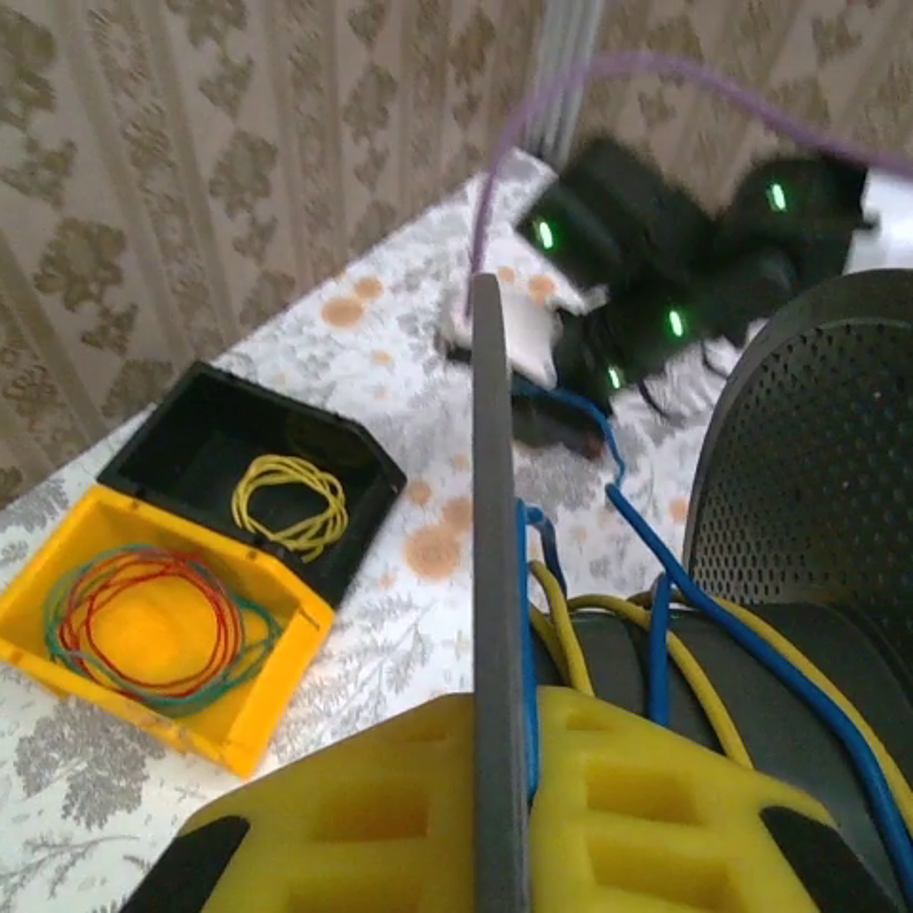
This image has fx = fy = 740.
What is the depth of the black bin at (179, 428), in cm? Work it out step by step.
Real size ≈ 18.2 cm
Opposite edges: (153, 412), (376, 531)
Size in the image = √((376 - 153)² + (531 - 412)²) = 253 px
Depth = focal length · real size / size in the image = 740 · 18.2 / 253 = 53.2 cm
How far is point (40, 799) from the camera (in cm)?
45.8
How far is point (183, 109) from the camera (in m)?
0.491
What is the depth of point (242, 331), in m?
0.675
